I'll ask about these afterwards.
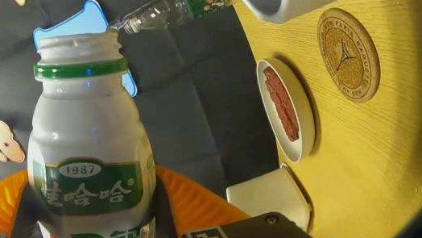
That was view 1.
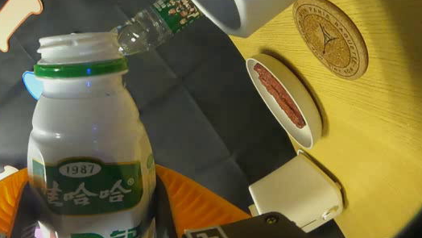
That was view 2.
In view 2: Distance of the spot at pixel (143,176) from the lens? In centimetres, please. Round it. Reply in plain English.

The scene depth at the spot at pixel (143,176) is 11 centimeters.

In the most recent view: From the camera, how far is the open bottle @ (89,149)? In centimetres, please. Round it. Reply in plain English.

Measured from the camera, the open bottle @ (89,149) is 9 centimeters away.

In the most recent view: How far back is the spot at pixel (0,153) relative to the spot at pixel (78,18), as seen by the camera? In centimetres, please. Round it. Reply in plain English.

Subtracting the depth of the spot at pixel (78,18) from that of the spot at pixel (0,153) gives 19 centimeters.

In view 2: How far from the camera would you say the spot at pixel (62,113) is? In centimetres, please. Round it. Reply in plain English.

From the lens, the spot at pixel (62,113) is about 8 centimeters away.

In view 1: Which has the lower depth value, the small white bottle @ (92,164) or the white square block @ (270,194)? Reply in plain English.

Looking at the small white bottle @ (92,164) and the white square block @ (270,194), the camera sits closer to the small white bottle.

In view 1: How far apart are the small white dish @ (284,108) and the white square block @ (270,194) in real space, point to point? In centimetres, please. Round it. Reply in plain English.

The straight-line distance between the small white dish @ (284,108) and the white square block @ (270,194) is 20 centimeters.

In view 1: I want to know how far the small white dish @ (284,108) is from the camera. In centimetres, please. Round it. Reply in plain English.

The small white dish @ (284,108) lies at roughly 37 centimeters from the camera.

